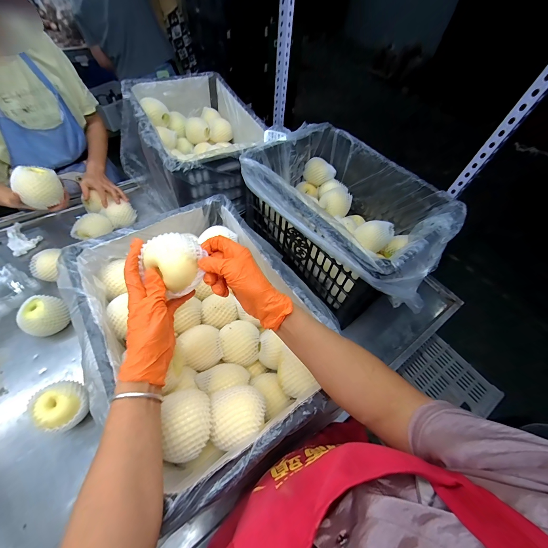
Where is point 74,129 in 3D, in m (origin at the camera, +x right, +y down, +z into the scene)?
(-0.615, -0.446, 0.771)

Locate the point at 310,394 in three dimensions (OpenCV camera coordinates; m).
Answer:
(0.053, 0.177, 0.367)

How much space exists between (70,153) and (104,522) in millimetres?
936

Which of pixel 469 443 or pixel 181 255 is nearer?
pixel 469 443

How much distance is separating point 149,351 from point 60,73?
0.91 meters

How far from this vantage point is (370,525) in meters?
0.18

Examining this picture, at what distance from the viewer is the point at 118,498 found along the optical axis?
0.25 meters

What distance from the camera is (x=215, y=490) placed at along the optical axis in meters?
0.30

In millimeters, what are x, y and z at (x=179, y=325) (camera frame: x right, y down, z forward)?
(-195, 107, 518)

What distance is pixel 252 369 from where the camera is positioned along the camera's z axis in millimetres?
527

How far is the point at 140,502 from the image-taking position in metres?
0.26

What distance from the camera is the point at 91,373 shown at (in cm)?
36.5

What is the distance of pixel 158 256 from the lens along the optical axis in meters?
0.35

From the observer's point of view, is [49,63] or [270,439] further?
[49,63]

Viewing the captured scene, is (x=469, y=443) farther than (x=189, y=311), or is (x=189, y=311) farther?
(x=189, y=311)

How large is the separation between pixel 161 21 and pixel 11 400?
1.89 m

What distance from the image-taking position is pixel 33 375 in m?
0.58

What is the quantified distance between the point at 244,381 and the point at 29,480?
1.517 ft

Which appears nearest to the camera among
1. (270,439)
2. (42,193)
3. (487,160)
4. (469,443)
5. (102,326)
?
(469,443)

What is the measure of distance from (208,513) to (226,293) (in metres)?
0.43

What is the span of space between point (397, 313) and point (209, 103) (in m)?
1.01

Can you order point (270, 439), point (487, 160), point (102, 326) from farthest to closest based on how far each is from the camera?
point (487, 160) > point (102, 326) > point (270, 439)

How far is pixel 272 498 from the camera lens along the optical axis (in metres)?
0.24
